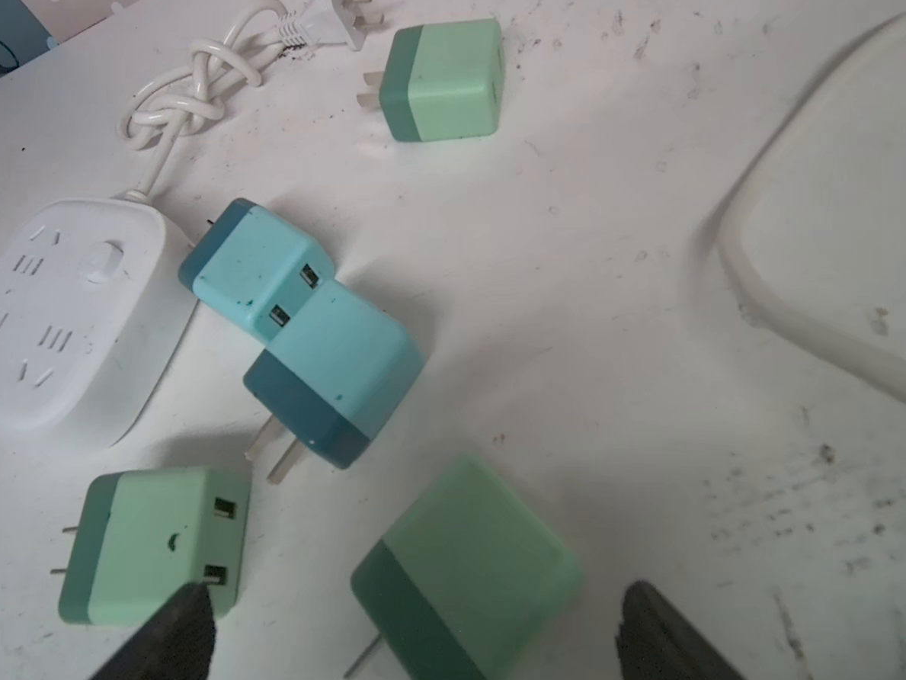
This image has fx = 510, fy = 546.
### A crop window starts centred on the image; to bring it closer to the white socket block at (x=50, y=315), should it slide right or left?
left

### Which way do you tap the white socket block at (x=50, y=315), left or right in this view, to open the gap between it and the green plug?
left

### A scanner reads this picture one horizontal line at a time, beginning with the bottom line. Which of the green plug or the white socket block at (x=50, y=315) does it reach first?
the green plug

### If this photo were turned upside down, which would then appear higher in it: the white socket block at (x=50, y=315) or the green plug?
the green plug

